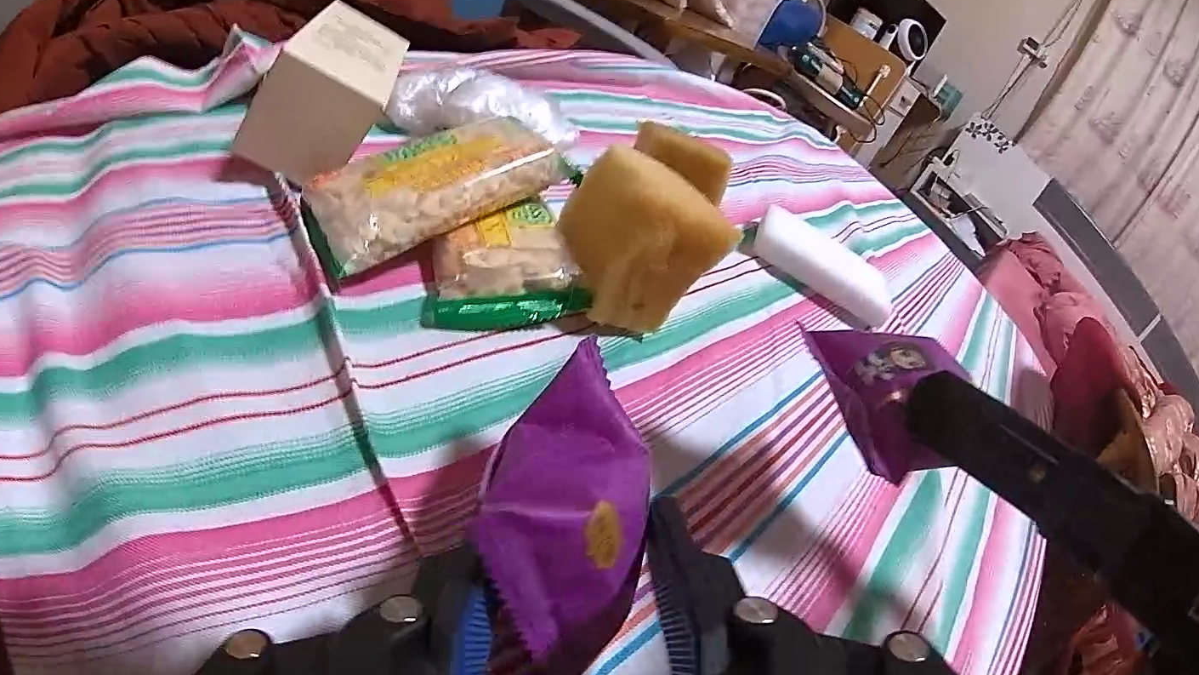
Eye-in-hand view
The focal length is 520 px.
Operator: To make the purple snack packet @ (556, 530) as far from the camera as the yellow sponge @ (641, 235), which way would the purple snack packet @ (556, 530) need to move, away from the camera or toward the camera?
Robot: Away from the camera.
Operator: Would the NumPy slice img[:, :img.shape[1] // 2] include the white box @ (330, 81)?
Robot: Yes.
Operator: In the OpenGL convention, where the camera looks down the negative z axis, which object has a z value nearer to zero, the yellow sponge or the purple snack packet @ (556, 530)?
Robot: The purple snack packet.
